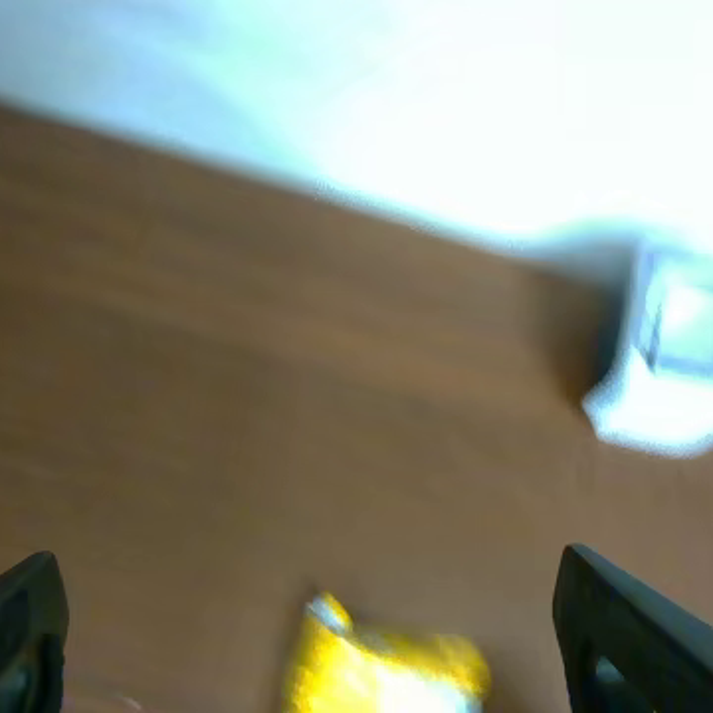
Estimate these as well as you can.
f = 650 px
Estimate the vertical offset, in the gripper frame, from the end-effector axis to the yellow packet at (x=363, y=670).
266 millimetres down
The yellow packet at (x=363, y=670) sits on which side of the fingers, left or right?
right
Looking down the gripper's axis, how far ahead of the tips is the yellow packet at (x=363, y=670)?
~193 millimetres
